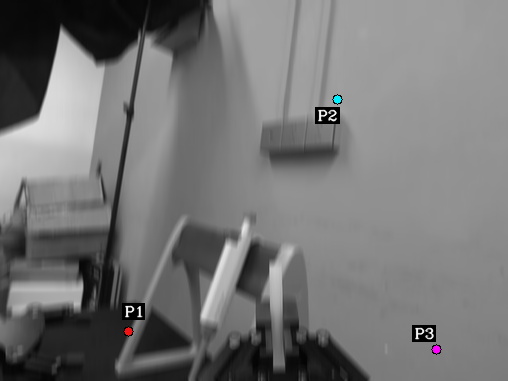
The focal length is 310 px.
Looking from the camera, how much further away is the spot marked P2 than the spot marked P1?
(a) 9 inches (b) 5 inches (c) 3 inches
b
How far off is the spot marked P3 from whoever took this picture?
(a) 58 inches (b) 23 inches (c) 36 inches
b
